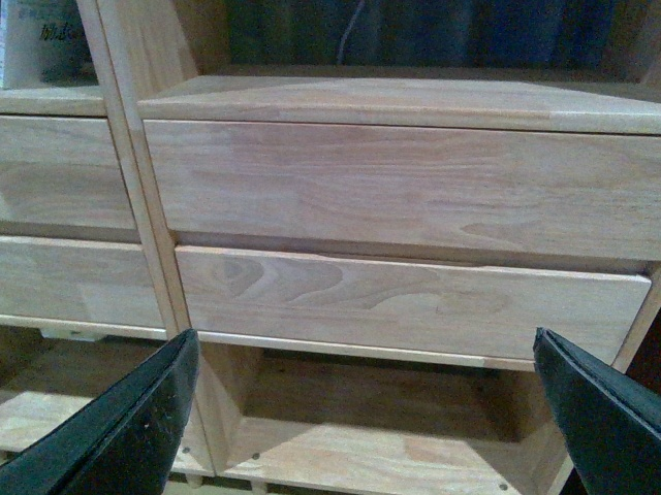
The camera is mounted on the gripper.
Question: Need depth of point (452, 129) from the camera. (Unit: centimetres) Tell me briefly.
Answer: From where the picture was taken, point (452, 129) is about 38.8 cm away.

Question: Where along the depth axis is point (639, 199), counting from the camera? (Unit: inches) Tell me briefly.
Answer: From where the picture was taken, point (639, 199) is about 15.9 in away.

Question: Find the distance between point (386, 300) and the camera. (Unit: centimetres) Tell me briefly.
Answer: The camera is separated from point (386, 300) by 50.8 cm.

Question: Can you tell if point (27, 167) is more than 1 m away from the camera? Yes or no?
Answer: no

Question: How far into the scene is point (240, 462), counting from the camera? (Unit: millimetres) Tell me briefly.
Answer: Point (240, 462) has a depth from the camera of 796 mm.

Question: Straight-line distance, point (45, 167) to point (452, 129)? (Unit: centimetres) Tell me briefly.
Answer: The vector from point (45, 167) to point (452, 129) has a length of 45.5 cm.

